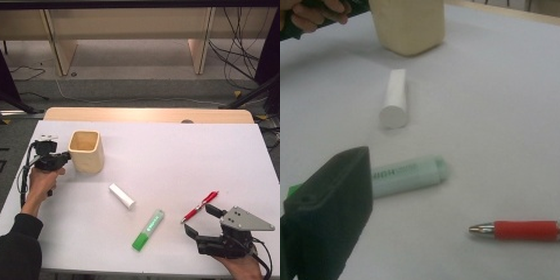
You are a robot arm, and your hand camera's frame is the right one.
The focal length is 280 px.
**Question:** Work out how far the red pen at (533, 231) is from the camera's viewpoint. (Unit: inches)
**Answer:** 6.6 inches

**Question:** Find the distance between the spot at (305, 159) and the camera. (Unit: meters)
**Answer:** 0.265 meters

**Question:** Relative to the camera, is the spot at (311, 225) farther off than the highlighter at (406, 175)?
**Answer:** no

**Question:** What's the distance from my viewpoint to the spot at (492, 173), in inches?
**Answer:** 8.6 inches

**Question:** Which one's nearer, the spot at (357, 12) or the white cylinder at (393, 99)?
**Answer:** the white cylinder at (393, 99)

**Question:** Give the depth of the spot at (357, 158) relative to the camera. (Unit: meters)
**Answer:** 0.088 meters

